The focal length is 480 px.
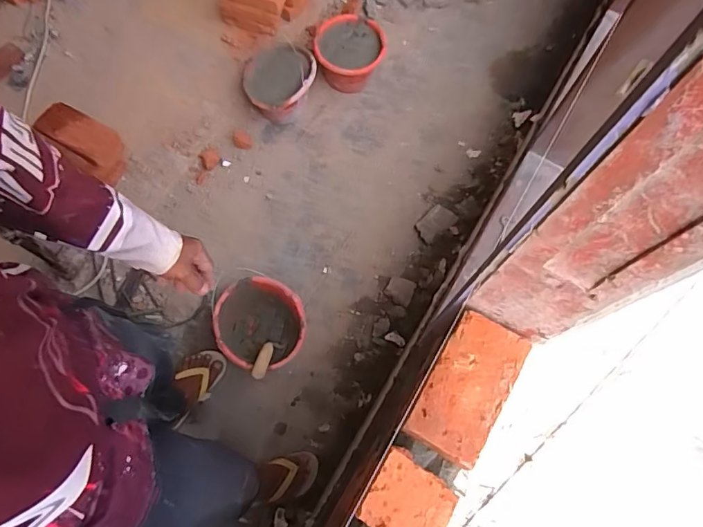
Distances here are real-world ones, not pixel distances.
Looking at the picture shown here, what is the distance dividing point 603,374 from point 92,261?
226.4cm

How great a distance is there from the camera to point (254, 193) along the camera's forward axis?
1634 millimetres

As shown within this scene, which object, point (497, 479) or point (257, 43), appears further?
point (497, 479)

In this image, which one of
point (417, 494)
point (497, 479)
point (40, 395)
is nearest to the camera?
point (40, 395)

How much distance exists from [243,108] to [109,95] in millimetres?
515

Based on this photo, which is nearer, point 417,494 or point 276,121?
point 417,494

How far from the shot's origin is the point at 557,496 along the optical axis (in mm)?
2143

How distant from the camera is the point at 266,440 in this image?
4.414ft

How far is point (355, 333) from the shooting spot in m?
1.459

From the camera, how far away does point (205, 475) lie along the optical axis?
0.742 m

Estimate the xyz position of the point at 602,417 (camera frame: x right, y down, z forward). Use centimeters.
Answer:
(117.2, 72.1, 229.6)

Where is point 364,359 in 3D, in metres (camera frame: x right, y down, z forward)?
(0.038, 0.283, 1.418)

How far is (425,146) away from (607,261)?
53.46 inches

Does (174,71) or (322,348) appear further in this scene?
(174,71)

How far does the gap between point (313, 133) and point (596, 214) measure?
4.708 feet

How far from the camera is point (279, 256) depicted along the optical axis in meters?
1.528

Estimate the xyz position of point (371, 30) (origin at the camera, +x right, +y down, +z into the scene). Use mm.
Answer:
(70, -851, 1747)

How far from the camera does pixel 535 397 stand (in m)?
2.385

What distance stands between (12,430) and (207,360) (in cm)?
113.0

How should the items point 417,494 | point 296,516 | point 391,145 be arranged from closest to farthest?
1. point 417,494
2. point 296,516
3. point 391,145

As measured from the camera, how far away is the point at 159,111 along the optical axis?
172.9cm

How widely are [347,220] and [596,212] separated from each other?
48.34 inches

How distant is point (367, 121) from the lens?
1.750m
